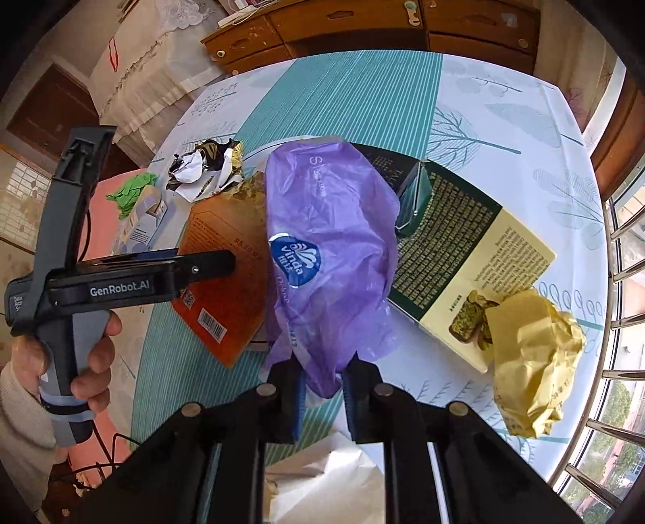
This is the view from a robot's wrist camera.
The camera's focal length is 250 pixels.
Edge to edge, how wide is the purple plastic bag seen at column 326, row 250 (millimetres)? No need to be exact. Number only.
57
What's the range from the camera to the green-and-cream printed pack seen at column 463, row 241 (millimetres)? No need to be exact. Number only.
119
